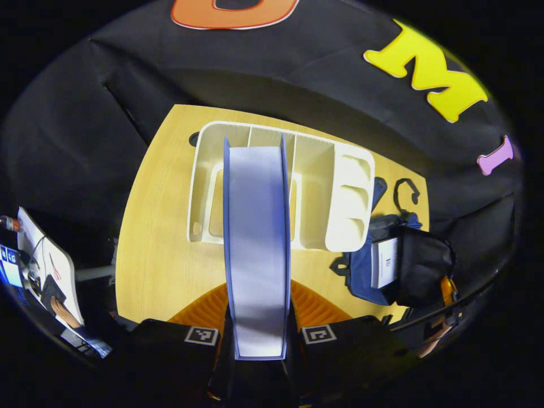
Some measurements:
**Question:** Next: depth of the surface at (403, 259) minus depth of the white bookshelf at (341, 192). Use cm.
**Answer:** approx. 11.4 centimeters

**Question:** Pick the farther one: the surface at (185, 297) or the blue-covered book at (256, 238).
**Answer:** the surface at (185, 297)

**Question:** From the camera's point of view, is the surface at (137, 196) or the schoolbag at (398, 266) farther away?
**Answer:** the schoolbag at (398, 266)

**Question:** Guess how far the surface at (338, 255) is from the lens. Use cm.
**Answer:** approx. 41.8 centimeters

